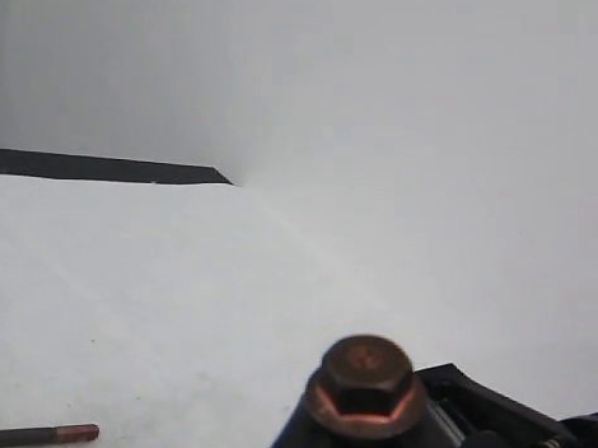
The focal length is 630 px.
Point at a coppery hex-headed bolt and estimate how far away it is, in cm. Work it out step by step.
Location: (363, 393)
Edges: (321, 361), (417, 420)
Size in pixels = √((417 - 321)² + (420 - 361)²) = 113 px
Physical size ≈ 1.8 cm
Distance from the camera = focal length · physical size / size in pixels = 630 · 1.8 / 113 = 10.0 cm
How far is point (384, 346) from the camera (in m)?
0.102
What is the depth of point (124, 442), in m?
0.406
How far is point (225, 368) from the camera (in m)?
0.529
